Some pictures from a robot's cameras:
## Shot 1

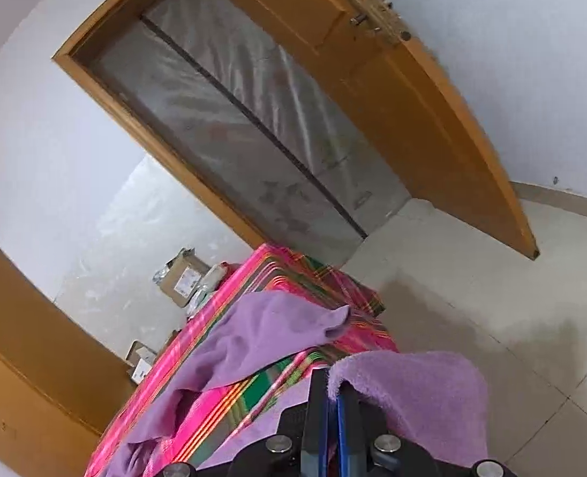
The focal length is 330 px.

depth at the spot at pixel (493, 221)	106.7 centimeters
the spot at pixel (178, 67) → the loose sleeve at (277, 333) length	174.5 centimeters
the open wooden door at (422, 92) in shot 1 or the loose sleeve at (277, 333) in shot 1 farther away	the open wooden door
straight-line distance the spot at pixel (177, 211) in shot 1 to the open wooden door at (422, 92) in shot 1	114.4 centimeters
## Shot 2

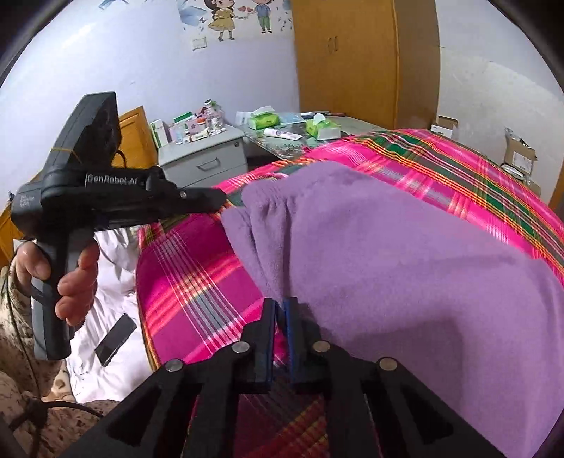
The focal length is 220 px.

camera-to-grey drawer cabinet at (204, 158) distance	87.4 centimeters
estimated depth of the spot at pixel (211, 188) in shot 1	149.8 centimeters
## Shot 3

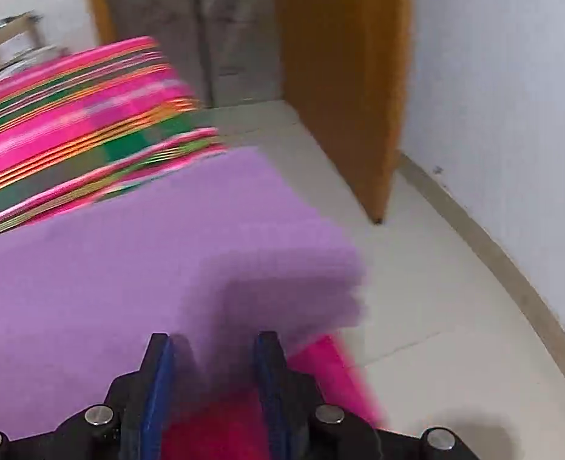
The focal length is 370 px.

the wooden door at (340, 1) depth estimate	103.0 centimeters
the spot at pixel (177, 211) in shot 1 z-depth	147.7 centimeters
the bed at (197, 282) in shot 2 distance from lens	16.8 centimeters
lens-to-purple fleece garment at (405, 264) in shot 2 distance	14.0 centimeters
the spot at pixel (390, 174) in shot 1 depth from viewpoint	191.2 centimeters
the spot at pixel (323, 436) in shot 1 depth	7.7 centimeters
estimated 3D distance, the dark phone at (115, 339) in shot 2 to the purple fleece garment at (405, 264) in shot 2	64.2 centimeters
